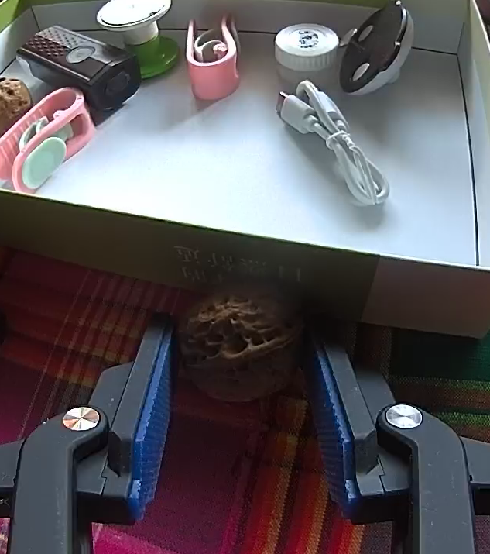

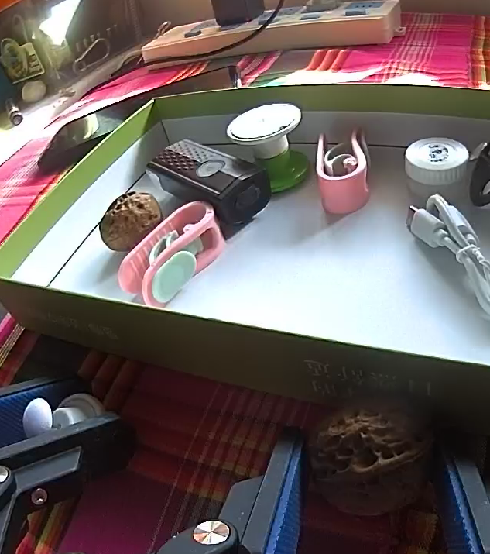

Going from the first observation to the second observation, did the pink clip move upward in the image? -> No
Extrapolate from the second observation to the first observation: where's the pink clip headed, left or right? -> Left
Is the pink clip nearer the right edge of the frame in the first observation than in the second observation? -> No
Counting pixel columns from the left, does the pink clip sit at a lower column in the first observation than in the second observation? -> Yes
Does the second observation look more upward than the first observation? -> Yes
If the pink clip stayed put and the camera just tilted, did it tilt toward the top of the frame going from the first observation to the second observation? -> Yes
